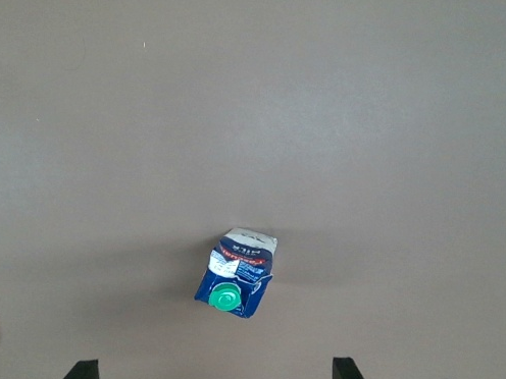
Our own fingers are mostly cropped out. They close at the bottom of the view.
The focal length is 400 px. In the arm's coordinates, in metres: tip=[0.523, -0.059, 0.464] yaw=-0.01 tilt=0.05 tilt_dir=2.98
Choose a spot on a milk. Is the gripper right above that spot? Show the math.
Milk: pixel (238, 272)
Going straight down, the gripper lands at: (246, 231)
Error right in the image ~ -0.005 m
Error up in the image ~ -0.025 m
Image right, in the arm's axes = (cos(yaw), sin(yaw)) = (cos(-0.01), sin(-0.01)) = (1.000, -0.010)
Image up, in the arm's axes = (-sin(yaw), cos(yaw)) = (0.010, 1.000)
Move = error right * image right + error up * image up = -0.005 * (1.000, -0.010) + (-0.025) * (0.010, 1.000) = (-0.005, -0.025) m
Goal = tip + move = (0.523, -0.059) + (-0.005, -0.025) = (0.518, -0.084) m
Length of the move = sqrt((-0.005)**2 + (-0.025)**2) = 0.025 m
Lined up (within 0.02 m)? 0.025 >= 0.02, so no
